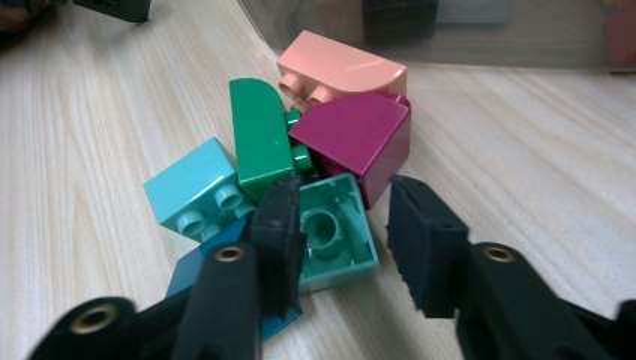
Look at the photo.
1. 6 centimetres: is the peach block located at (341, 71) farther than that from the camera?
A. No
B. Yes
B. Yes
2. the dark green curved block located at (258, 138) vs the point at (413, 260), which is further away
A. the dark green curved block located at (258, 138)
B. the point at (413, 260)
A. the dark green curved block located at (258, 138)
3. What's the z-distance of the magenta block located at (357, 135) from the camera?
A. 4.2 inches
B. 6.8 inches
A. 4.2 inches
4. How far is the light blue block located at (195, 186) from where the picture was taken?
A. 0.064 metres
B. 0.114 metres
B. 0.114 metres
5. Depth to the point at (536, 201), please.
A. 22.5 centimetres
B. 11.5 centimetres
B. 11.5 centimetres
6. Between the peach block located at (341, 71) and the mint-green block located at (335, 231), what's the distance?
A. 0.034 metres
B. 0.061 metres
B. 0.061 metres
